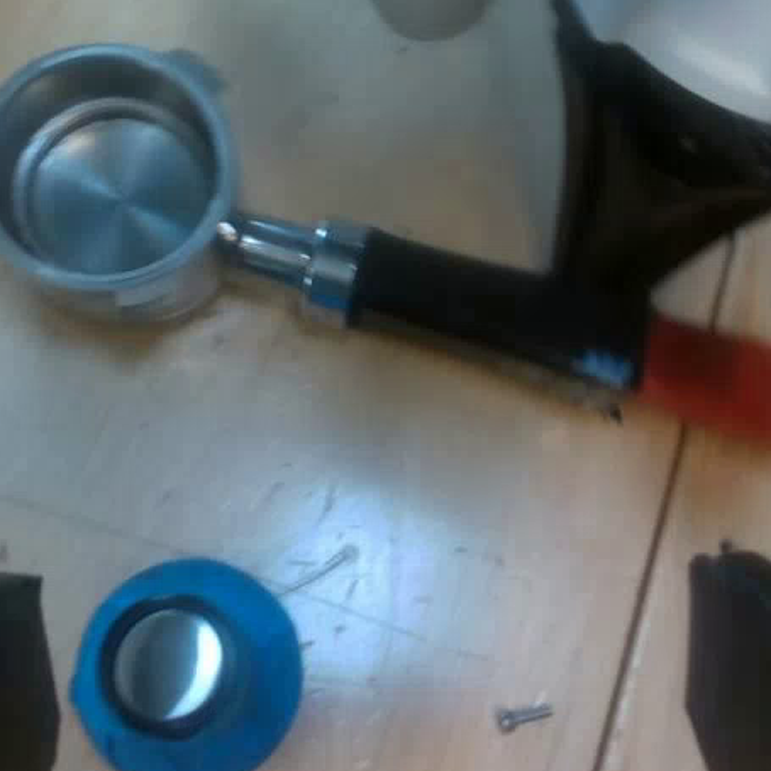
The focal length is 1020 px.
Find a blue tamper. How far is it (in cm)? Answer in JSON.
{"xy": [187, 670], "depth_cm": 21.3}
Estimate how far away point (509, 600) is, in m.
0.252
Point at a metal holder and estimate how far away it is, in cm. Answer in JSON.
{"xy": [105, 175], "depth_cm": 24.6}
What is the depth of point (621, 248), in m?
0.232
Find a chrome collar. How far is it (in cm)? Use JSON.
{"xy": [292, 266], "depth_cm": 24.9}
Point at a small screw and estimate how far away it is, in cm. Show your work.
Position in the image: (522, 717)
Edge pixels: (497, 722), (552, 713)
Apparent size = √((552 − 497)² + (722 − 713)²) = 56 px
Actual size ≈ 1.3 cm
Depth = focal length × actual size ÷ apparent size = 1020 × 1.3 ÷ 56 = 23.7 cm
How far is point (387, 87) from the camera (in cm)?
28.6
